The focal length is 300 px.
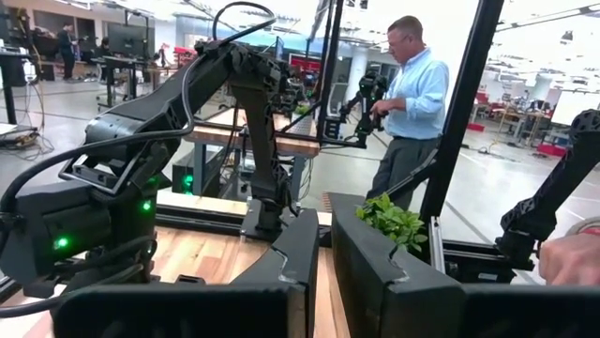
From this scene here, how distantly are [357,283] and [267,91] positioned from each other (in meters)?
0.420

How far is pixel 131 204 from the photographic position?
28.4 centimetres

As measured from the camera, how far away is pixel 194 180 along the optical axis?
179.3 cm

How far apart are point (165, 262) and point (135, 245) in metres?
0.321

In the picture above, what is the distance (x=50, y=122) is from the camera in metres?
3.968

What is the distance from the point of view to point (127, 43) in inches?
185.26

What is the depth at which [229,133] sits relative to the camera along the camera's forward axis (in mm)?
1676

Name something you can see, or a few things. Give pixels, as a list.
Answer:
- person (412, 103)

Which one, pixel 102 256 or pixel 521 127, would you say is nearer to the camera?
pixel 102 256

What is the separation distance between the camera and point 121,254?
28.9 centimetres

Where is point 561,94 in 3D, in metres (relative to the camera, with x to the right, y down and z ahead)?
(4.005, -1.190, 4.636)

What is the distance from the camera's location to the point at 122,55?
473.5 centimetres

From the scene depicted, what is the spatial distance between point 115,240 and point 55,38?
5.934 m

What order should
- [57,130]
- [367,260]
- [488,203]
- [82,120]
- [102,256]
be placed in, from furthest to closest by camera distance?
[82,120], [57,130], [488,203], [102,256], [367,260]

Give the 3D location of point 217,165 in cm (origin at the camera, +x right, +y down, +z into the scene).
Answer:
(-55.8, -3.8, 201.5)

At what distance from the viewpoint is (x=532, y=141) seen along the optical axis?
488.2cm

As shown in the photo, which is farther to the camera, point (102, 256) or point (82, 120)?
point (82, 120)

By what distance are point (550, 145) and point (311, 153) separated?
5036 millimetres
